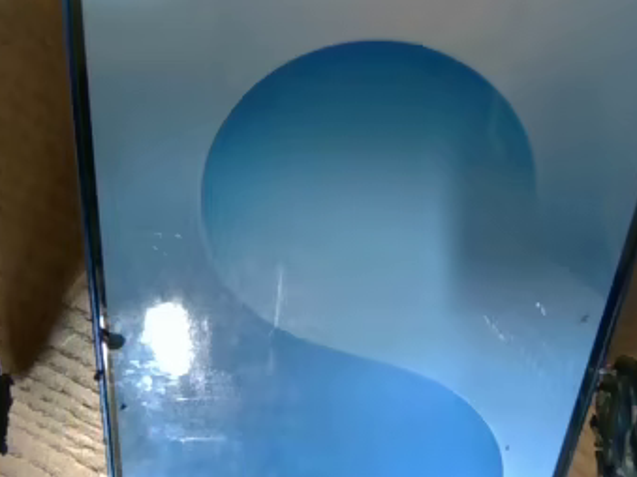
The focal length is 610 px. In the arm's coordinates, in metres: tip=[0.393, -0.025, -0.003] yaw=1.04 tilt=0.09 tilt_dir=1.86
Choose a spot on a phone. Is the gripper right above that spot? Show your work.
Phone: pixel (388, 15)
Spot straight below the gripper: (300, 389)
Gap right in the image ≈ 0.009 m
Gap up in the image ≈ 0.058 m
Image right, in the arm's axes = (cos(yaw), sin(yaw)) = (cos(1.04), sin(1.04)) = (0.506, 0.862)
Image up, in the arm's axes = (-sin(yaw), cos(yaw)) = (-0.862, 0.506)
Move = gap right * image right + gap up * image up = 0.009 * (0.506, 0.862) + 0.058 * (-0.862, 0.506) = (-0.045, 0.037) m
Target = tip + move = (0.393, -0.025) + (-0.045, 0.037) = (0.348, 0.012) m
Distance to move = sqrt((-0.045)^2 + 0.037^2) = 0.058 m
Lined up (within 0.02 m)? 0.058 >= 0.02, so no
